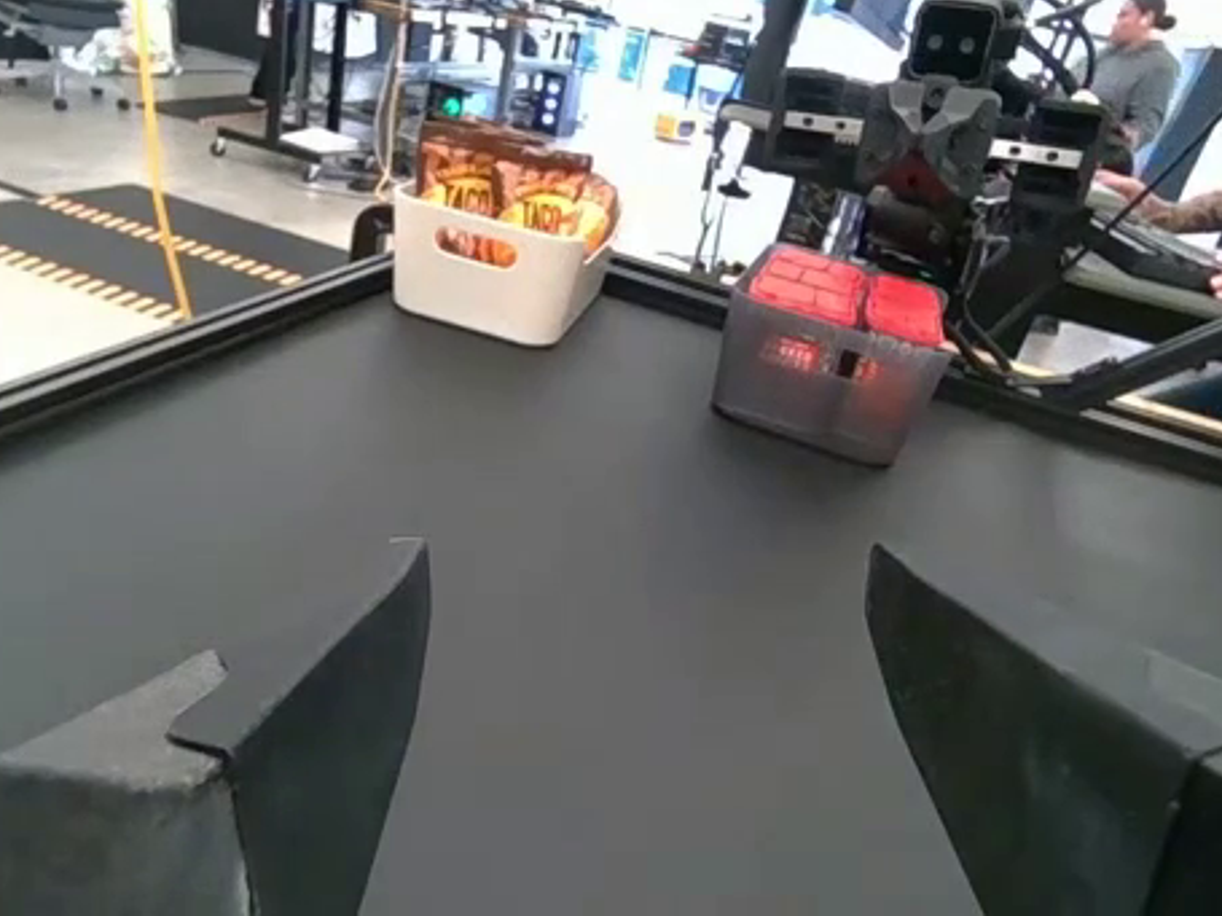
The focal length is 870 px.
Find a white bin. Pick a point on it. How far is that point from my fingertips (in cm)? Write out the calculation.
Where the fingertips would meet: at (649, 593), depth ≈ 11.0 cm
White bin: at (517, 302), depth ≈ 54.6 cm
Forward = object depth - fingertip depth = 54.6 - 11.0 = 43.6 cm
Right of the fingertips ≈ -4.2 cm
Down from the fingertips ≈ -10.6 cm
Distance = √(forward² + right² + down²) = √(43.6² + (-4.2)² + (-10.6)²) = 45.1 cm
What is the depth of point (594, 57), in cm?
396.3
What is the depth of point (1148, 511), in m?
0.535
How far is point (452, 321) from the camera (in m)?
0.564
